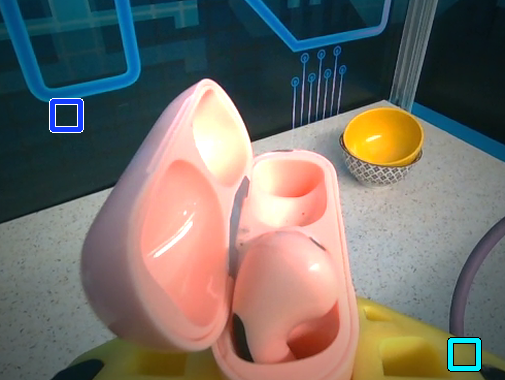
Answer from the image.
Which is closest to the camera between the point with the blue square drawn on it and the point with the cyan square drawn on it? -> The point with the cyan square drawn on it is closest.
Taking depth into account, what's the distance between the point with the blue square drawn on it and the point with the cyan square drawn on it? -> Close to 21.3 inches.
